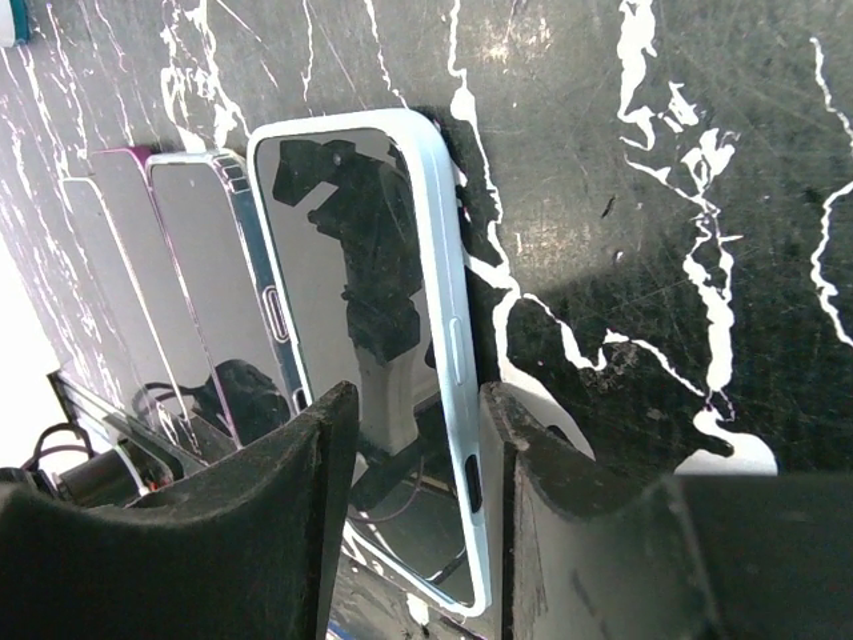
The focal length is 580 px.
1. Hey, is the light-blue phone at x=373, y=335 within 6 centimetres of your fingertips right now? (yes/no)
yes
